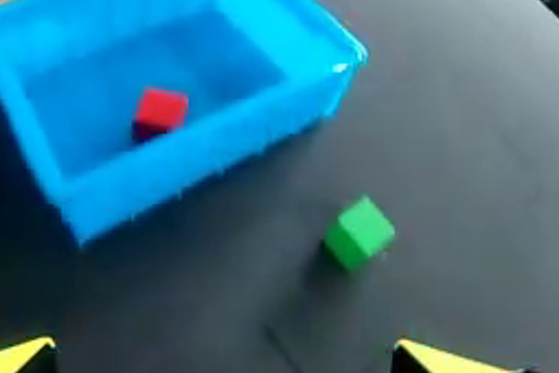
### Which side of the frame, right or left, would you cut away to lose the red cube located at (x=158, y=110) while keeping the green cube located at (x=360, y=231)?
left

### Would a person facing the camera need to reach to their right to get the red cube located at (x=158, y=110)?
yes

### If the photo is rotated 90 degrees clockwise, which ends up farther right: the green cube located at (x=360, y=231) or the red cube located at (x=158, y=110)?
the red cube

